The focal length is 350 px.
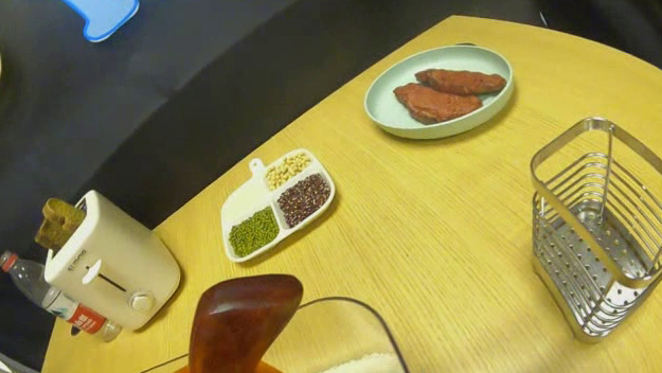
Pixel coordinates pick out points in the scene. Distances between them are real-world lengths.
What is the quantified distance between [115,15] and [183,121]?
252 millimetres

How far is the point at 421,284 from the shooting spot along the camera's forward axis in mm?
272

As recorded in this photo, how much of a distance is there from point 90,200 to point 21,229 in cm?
30.3

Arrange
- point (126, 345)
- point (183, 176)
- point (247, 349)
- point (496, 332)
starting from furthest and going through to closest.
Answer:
1. point (183, 176)
2. point (126, 345)
3. point (496, 332)
4. point (247, 349)

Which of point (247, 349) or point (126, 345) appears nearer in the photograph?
point (247, 349)

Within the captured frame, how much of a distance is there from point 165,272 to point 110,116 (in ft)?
1.081

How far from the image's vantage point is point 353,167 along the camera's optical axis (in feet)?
1.428

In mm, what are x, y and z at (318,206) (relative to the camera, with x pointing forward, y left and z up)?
(391, 14, -25)

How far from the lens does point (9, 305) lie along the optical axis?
49.5cm

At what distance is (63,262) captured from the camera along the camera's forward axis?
0.973ft

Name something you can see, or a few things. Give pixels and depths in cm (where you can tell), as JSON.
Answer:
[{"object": "wire chopstick holder", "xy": [611, 224]}, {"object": "cream toaster", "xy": [112, 261], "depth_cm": 32.9}, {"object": "small bottle", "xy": [50, 295], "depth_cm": 31.5}, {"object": "wooden spoon", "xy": [238, 326], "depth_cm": 8.1}, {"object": "wooden table", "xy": [451, 255], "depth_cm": 27.8}]

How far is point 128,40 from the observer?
438 mm

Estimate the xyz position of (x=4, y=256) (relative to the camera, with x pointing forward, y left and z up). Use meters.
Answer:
(0.285, 0.427, -0.100)

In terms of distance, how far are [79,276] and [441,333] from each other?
0.393 metres

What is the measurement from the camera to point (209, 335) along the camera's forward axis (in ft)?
0.263

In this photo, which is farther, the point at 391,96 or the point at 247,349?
the point at 391,96

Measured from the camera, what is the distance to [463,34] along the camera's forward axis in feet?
1.790

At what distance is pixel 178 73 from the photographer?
1.633ft
